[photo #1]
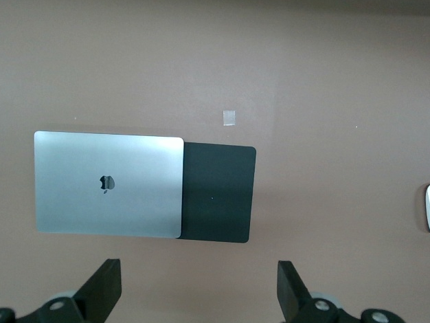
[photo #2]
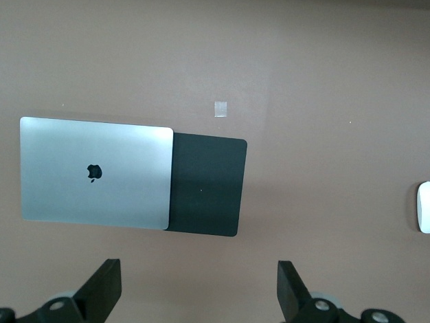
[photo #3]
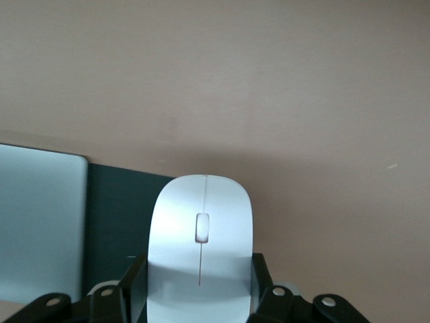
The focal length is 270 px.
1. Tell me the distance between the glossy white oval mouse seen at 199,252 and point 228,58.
22.7 centimetres
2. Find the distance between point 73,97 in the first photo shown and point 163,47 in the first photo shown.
20.9 centimetres
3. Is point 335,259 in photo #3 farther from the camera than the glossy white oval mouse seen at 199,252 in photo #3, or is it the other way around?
point 335,259 in photo #3
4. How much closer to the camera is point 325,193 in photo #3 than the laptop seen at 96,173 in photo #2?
22.2 centimetres
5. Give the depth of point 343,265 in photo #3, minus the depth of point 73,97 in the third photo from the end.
-22.0 centimetres
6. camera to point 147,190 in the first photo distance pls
54.3 centimetres
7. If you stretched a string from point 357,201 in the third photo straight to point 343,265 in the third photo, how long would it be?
8.1 centimetres
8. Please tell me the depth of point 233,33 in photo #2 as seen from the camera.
51.7 centimetres
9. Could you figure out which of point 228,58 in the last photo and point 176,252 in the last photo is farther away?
point 228,58 in the last photo
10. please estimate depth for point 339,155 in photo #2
54.7 centimetres
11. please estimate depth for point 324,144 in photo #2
54.4 centimetres
